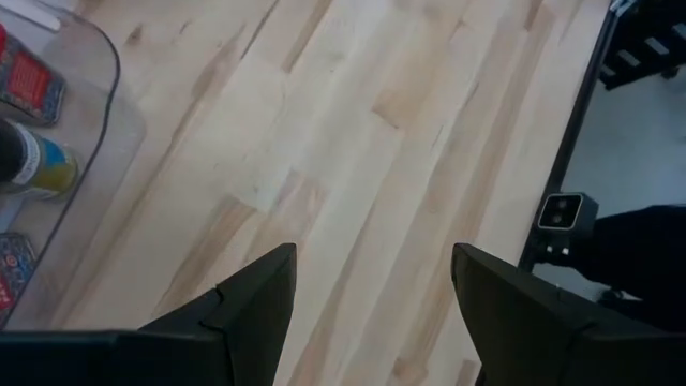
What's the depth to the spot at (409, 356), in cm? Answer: About 34.5 centimetres
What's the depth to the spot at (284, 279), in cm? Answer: About 8.9 centimetres
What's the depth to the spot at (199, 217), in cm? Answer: About 30.1 centimetres
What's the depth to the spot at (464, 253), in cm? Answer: About 9.8 centimetres
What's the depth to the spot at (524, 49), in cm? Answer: About 42.2 centimetres
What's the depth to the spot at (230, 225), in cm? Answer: About 30.8 centimetres
